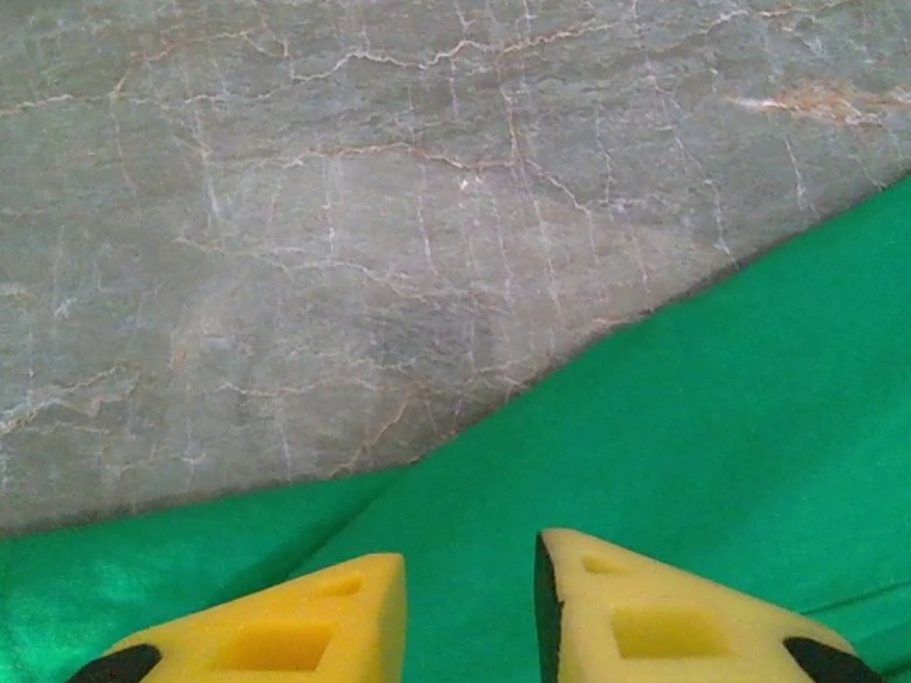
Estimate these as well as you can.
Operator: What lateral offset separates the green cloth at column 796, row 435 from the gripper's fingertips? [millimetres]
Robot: 75 mm to the right
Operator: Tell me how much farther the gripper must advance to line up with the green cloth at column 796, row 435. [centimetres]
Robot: 5.8 cm
